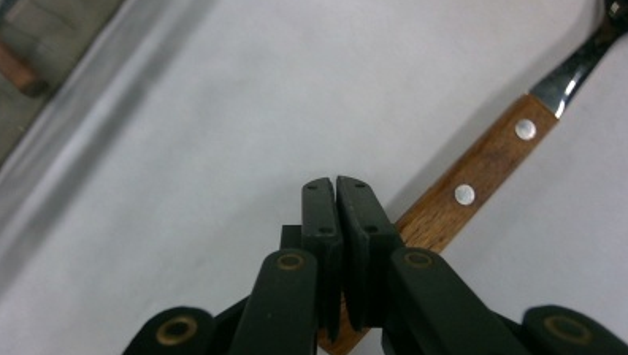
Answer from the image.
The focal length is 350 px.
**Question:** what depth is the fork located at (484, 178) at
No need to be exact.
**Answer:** Roughly 9cm.

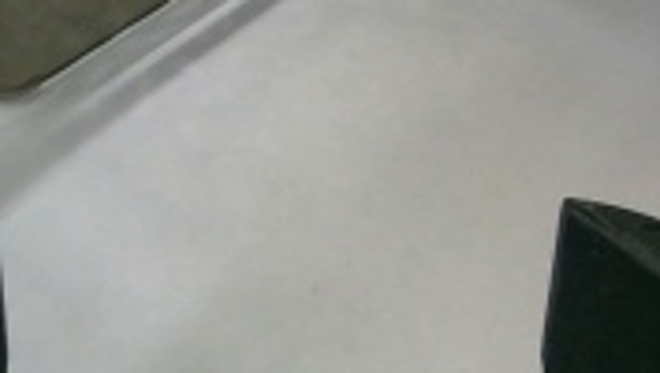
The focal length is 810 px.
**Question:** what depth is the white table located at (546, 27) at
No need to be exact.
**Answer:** Roughly 30cm.

